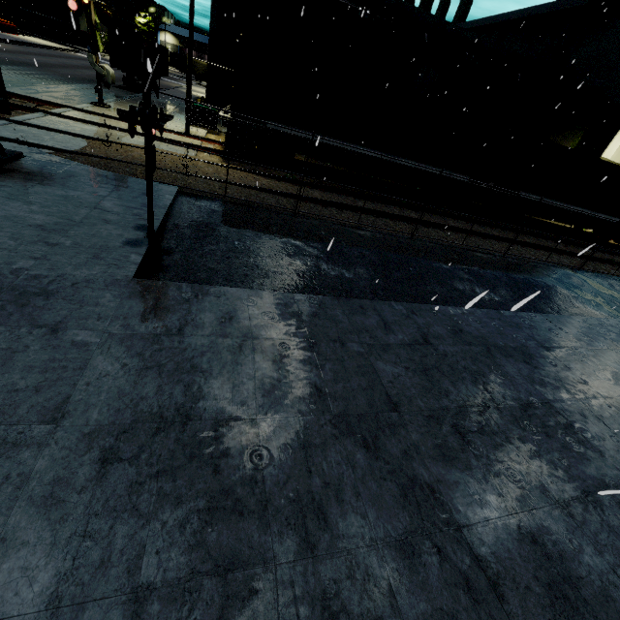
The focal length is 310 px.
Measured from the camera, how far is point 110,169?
26.8 feet

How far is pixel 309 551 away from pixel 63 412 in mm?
2441

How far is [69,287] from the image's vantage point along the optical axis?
4141mm

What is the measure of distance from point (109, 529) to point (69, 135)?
12012 mm

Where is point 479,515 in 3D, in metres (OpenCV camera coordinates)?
(1.63, 1.99, 2.99)

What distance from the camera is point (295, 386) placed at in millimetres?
3734

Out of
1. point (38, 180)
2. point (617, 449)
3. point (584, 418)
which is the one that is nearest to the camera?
point (617, 449)

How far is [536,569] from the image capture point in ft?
8.95

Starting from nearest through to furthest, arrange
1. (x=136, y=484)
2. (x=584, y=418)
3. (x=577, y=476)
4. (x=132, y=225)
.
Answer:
(x=136, y=484) < (x=577, y=476) < (x=584, y=418) < (x=132, y=225)

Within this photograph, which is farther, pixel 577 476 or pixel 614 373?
pixel 614 373

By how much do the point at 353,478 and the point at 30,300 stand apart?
4.26 m

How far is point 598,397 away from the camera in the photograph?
17.1 ft

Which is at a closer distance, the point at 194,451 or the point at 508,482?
the point at 194,451

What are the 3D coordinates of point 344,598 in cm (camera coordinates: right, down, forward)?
(25, 207, 223)

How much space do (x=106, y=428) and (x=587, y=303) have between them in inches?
534

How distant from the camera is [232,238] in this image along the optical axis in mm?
7215

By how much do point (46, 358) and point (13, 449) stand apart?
39.9 inches

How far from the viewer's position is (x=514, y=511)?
10.3 ft

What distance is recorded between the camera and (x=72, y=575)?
197 centimetres

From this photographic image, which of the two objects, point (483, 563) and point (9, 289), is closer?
point (483, 563)

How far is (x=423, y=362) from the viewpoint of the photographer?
477 cm

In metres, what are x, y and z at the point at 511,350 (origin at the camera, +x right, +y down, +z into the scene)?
(3.75, 0.75, 5.78)

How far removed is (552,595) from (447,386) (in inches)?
89.4
